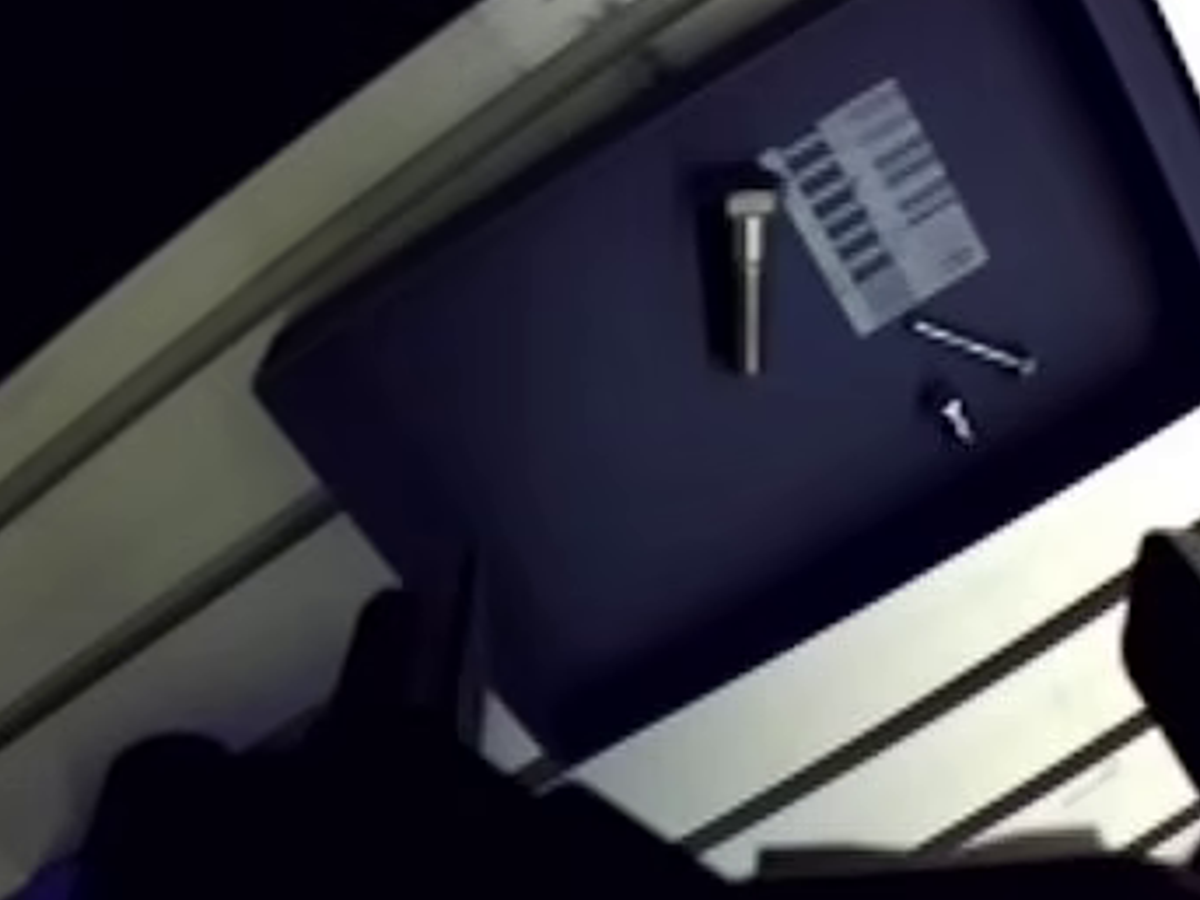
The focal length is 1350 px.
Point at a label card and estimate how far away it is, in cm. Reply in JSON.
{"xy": [883, 201], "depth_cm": 29.6}
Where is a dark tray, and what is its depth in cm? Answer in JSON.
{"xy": [498, 506], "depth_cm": 32.5}
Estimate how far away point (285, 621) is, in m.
0.345
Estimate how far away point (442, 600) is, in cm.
15.0
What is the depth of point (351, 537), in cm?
33.6
